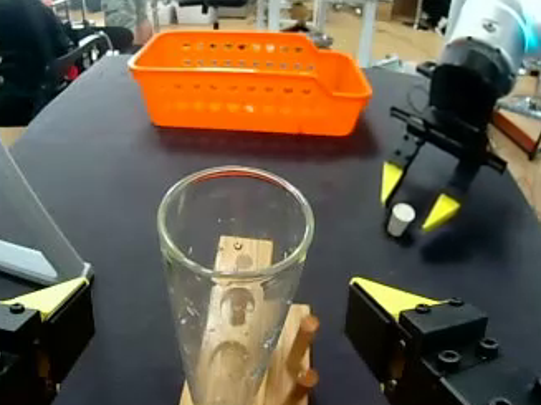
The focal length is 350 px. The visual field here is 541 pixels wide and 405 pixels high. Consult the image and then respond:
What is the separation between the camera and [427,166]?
1.356 feet

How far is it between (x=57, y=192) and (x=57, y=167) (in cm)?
4.7

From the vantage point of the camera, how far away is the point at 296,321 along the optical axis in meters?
0.244

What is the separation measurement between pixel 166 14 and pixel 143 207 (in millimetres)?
3518

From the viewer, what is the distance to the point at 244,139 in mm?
422

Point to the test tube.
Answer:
[235, 238]

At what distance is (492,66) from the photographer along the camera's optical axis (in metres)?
0.247

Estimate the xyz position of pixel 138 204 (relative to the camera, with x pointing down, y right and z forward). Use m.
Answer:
(0.004, -0.131, 0.334)

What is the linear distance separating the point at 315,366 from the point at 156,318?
124 millimetres

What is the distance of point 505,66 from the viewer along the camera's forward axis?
27.1cm

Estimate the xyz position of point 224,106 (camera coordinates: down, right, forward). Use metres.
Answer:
(-0.113, -0.054, 0.402)

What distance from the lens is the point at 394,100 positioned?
0.536 meters

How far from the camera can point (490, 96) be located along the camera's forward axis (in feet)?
0.839

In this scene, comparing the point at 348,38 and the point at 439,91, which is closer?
the point at 439,91

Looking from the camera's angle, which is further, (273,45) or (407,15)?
(407,15)

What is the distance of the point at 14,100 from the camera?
928 mm

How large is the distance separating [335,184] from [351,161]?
50 millimetres

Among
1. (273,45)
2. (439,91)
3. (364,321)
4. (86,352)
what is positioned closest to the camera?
(364,321)
